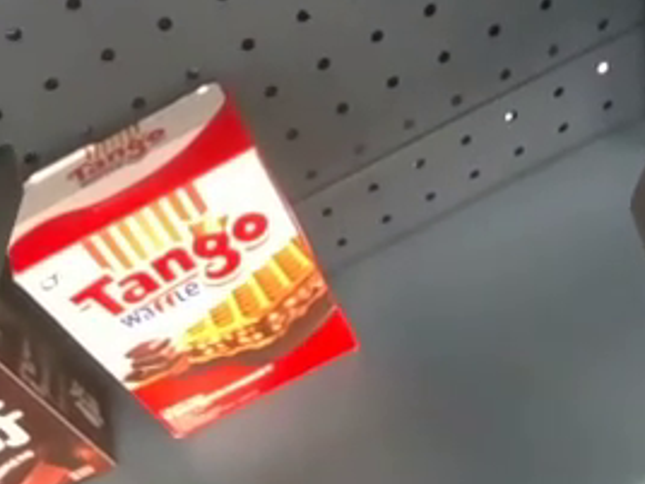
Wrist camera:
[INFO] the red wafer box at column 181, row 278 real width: 3.9 inches
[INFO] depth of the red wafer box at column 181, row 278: 12.1 inches
